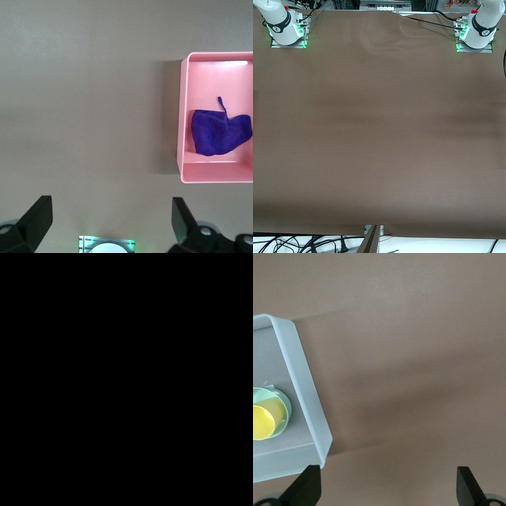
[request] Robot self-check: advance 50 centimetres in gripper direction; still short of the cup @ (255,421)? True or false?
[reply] False.
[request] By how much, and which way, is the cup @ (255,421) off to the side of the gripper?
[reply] Left: 29.7 centimetres.
